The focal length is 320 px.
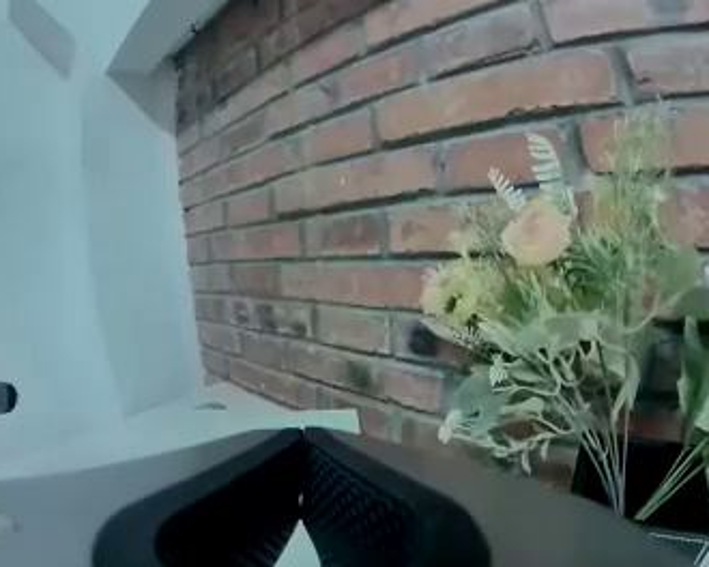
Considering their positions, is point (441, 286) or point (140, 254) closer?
point (441, 286)

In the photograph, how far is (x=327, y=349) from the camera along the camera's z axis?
1.393 feet

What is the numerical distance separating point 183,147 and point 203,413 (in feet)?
1.70

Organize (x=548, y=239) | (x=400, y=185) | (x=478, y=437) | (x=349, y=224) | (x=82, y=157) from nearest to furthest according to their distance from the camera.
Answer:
(x=548, y=239)
(x=478, y=437)
(x=400, y=185)
(x=349, y=224)
(x=82, y=157)

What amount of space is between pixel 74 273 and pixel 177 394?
333mm

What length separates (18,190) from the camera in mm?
436

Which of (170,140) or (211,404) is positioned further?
(170,140)

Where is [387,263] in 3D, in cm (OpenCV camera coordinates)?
(3.6, -2.2, 35.3)

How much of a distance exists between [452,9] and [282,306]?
41.8 centimetres

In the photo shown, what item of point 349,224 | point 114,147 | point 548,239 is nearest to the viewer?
point 548,239

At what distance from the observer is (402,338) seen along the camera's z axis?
35.6cm

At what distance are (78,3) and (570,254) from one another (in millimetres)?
885

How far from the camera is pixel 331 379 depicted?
427 millimetres

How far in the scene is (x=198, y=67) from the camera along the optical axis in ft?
1.66

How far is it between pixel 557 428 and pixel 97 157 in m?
0.76

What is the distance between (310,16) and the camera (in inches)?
13.67

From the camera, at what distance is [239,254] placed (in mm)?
504

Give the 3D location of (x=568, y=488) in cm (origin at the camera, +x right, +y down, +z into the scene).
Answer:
(21.2, 19.8, 26.5)

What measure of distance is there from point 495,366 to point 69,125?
827mm

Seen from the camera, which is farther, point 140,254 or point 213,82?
point 140,254

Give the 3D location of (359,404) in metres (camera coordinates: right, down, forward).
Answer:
(0.009, 0.156, 0.408)

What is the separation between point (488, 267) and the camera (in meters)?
0.22

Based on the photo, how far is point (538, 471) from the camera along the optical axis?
28.5 centimetres
